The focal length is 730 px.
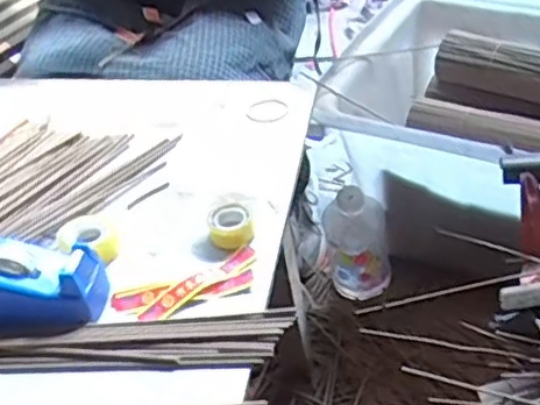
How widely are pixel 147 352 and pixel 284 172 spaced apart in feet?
0.767

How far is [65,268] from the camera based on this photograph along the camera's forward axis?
0.573 metres

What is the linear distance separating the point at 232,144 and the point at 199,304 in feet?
0.717

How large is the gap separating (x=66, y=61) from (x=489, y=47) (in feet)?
1.983

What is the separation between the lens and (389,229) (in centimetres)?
111.6

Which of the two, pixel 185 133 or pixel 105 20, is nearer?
pixel 185 133

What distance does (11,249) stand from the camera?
0.584 m

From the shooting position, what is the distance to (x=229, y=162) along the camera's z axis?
2.388 ft

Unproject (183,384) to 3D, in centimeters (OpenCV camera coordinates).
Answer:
(-6.2, 13.2, 53.4)

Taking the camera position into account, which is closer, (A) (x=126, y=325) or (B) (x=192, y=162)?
(A) (x=126, y=325)

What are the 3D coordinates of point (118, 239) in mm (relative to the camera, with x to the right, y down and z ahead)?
(-130, 32, 654)

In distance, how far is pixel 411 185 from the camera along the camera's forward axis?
3.344 feet

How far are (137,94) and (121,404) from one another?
0.400 meters

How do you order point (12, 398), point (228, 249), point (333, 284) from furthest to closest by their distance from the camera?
point (333, 284)
point (228, 249)
point (12, 398)

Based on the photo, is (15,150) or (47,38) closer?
(15,150)

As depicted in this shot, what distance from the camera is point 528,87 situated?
41.93 inches

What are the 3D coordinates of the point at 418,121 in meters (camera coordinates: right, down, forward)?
(0.226, -0.123, 1.106)

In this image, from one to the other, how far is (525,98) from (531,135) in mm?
70

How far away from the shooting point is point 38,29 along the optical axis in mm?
1033

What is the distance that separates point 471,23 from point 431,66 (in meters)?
0.136

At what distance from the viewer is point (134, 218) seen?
675mm

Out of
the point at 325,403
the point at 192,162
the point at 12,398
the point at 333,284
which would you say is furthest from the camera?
the point at 333,284

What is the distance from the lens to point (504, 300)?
725 mm
